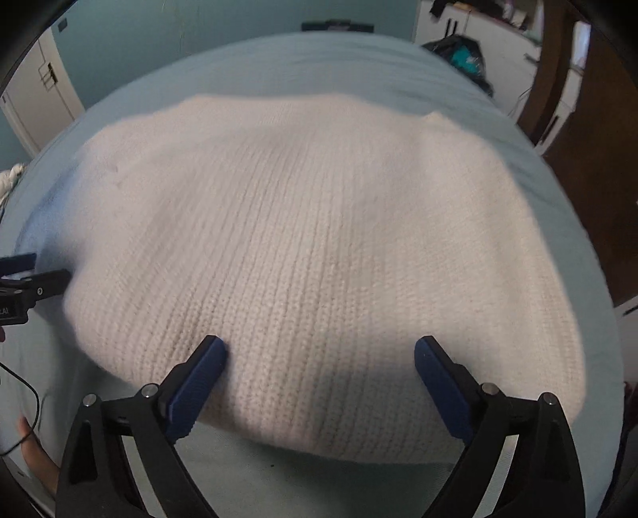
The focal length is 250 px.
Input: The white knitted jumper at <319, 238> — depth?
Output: 4.9 inches
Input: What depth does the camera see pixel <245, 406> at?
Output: 3.5 inches
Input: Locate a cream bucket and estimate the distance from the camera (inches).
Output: cream bucket not visible
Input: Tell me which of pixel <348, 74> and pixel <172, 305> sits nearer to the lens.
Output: pixel <172, 305>
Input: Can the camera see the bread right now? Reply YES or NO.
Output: NO
